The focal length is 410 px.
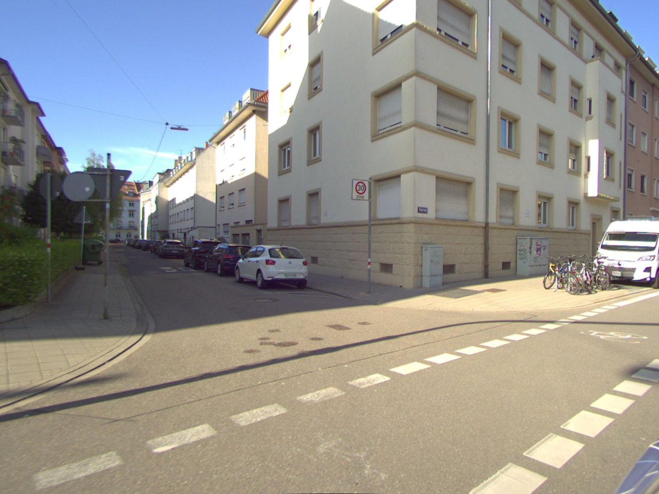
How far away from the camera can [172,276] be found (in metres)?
17.6

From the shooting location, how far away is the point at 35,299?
7975mm

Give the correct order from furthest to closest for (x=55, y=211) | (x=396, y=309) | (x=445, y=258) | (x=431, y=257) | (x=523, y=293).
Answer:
(x=55, y=211) > (x=445, y=258) > (x=431, y=257) > (x=523, y=293) > (x=396, y=309)

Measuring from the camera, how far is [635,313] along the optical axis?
29.0ft

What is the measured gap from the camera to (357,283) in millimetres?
14440

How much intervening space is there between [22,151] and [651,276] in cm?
4288

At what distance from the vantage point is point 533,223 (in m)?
18.4

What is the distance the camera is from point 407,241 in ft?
44.2

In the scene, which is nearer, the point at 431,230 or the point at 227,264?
the point at 431,230

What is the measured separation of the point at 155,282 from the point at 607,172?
24103 millimetres

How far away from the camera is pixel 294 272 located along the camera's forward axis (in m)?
13.3

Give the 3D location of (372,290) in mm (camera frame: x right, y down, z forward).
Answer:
(1345, 1300, 12850)

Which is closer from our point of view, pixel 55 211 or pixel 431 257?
pixel 431 257

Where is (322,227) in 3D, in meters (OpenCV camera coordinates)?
(-0.30, -0.88, 18.79)

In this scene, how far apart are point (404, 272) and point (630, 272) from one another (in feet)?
28.4

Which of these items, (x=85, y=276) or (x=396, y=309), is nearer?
(x=396, y=309)

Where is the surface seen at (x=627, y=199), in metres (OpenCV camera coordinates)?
(20.16, -3.06, 27.40)

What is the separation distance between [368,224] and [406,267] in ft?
8.87

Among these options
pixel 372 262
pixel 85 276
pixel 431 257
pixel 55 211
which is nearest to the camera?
pixel 431 257

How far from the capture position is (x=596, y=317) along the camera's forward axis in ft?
27.3

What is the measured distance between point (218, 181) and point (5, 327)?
129 feet

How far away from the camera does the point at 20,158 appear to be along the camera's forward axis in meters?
29.5

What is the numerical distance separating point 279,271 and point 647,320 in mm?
9402
